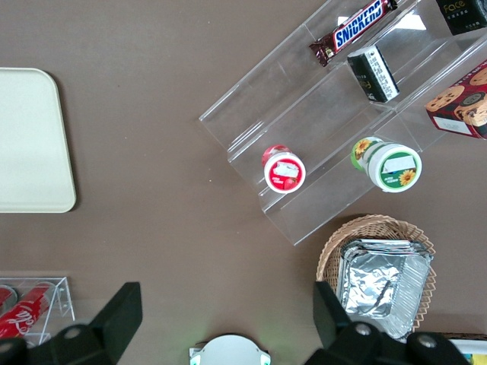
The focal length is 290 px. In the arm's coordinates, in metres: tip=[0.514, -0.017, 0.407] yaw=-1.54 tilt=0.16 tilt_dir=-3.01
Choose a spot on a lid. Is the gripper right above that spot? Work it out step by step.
Lid: pixel (284, 171)
Where the gripper would land: (237, 155)
Offset right in the picture ≈ 0.064 m
Offset up in the picture ≈ -0.003 m
Picture right, in the arm's axes = (cos(yaw), sin(yaw)) = (cos(-1.54), sin(-1.54)) = (0.031, -1.000)
Picture up, in the arm's axes = (-sin(yaw), cos(yaw)) = (1.000, 0.031)
Move = offset right × picture right + offset up × picture up = 0.064 × (0.031, -1.000) + (-0.003) × (1.000, 0.031) = (-0.001, -0.064) m
Goal = tip + move = (0.514, -0.017) + (-0.001, -0.064) = (0.513, -0.081) m
Length of the move = √((-0.001)² + (-0.064)²) = 0.064 m
Lined up (within 0.02 m)? 0.064 ≥ 0.02, so no
